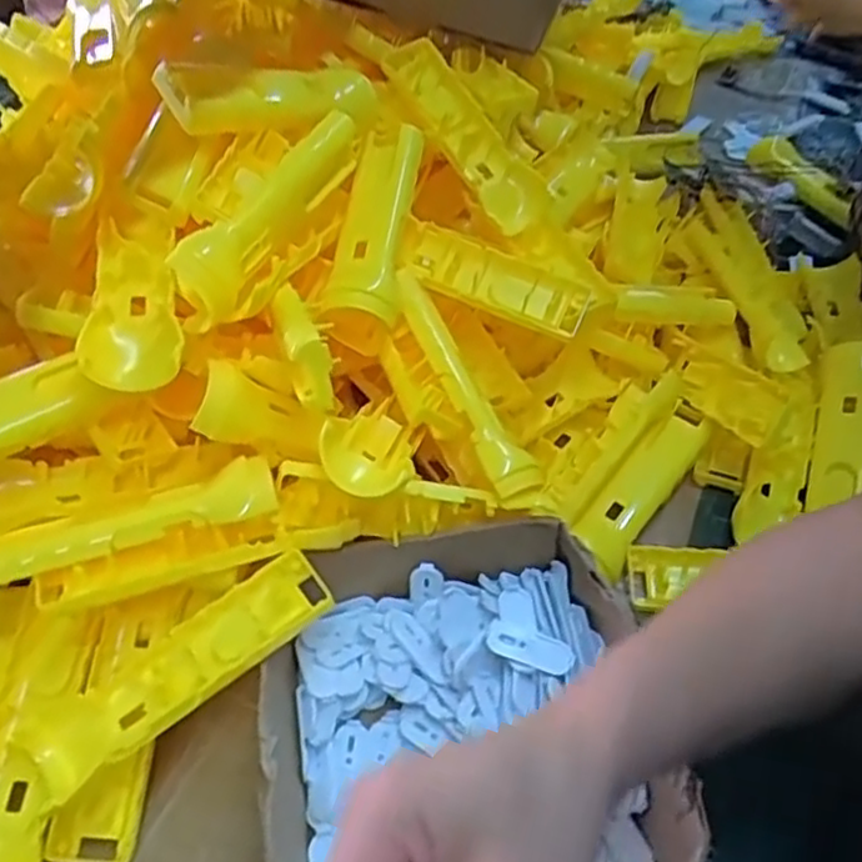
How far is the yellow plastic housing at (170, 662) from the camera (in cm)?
40.1
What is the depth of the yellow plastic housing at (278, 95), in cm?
50.2
